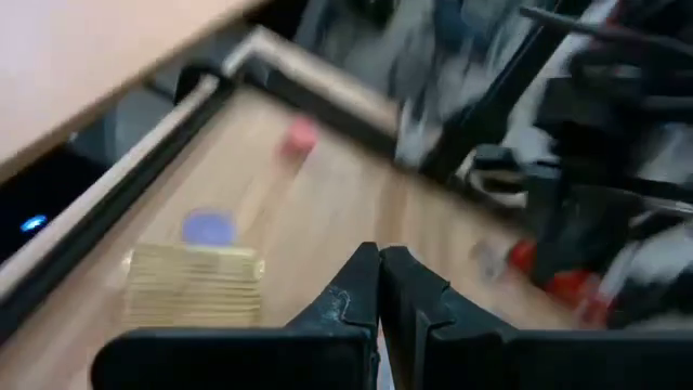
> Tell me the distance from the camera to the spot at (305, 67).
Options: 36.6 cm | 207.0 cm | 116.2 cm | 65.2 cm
65.2 cm
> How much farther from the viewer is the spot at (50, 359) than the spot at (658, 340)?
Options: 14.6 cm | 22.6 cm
22.6 cm
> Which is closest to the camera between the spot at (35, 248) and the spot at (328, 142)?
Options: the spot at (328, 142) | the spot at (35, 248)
the spot at (35, 248)
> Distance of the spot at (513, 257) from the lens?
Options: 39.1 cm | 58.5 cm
58.5 cm
